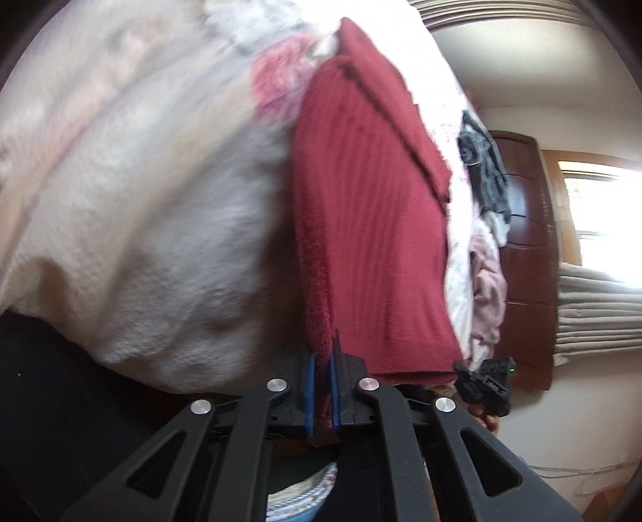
Q: How far is pixel (x=438, y=258) away from pixel (x=147, y=153), in millimeters? Number only.
A: 512
Q: Say the depth of pixel (x=245, y=68). Report lengths in millimeters. Number only.
A: 130
Q: I wonder if pixel (x=510, y=288) is further away from the camera than pixel (x=380, y=319).
A: yep
Q: If you measured from the camera, would pixel (x=469, y=85) or pixel (x=438, y=258) be closer?
A: pixel (x=438, y=258)
Q: is pixel (x=147, y=153) more distant from the lens than pixel (x=289, y=201)
A: nope
